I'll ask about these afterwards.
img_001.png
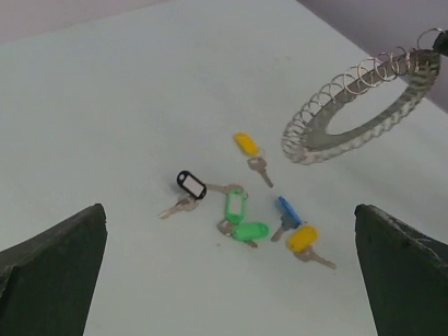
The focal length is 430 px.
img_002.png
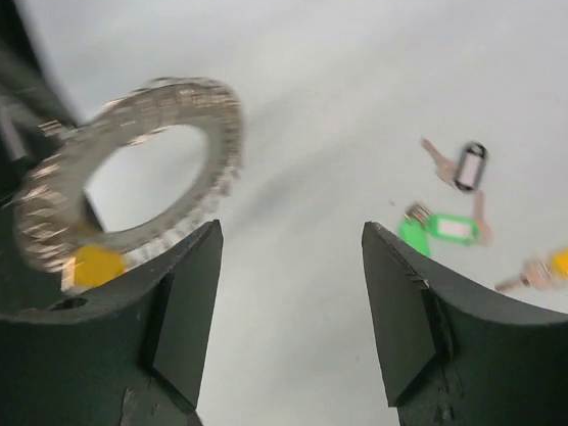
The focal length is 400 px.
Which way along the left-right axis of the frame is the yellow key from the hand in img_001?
Right
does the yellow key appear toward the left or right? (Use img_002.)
Left
